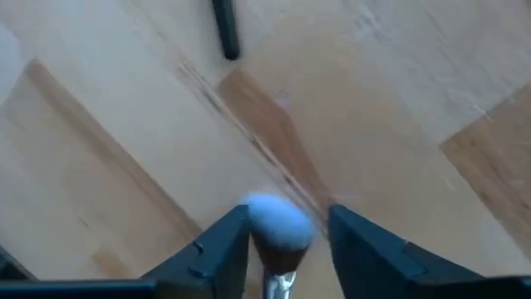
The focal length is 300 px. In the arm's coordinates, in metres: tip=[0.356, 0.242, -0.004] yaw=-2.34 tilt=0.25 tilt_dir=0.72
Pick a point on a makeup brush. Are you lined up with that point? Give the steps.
Makeup brush: pixel (281, 224)
Going straight down, the gripper lands at: (294, 215)
Error right in the picture ≈ -0.004 m
Error up in the picture ≈ -0.001 m
Picture right, in the arm's axes = (cos(yaw), sin(yaw)) = (cos(-2.34), sin(-2.34)) = (-0.696, -0.718)
Picture up, in the arm's axes = (-sin(yaw), cos(yaw)) = (0.718, -0.696)
Move = error right × picture right + error up × picture up = -0.004 × (-0.696, -0.718) + (-0.001) × (0.718, -0.696) = (0.002, 0.004) m
Goal = tip + move = (0.356, 0.242) + (0.002, 0.004) = (0.358, 0.246) m
Length of the move = √(0.002² + 0.004²) = 0.004 m
Lined up (within 0.02 m)? 0.004 < 0.02, so yes
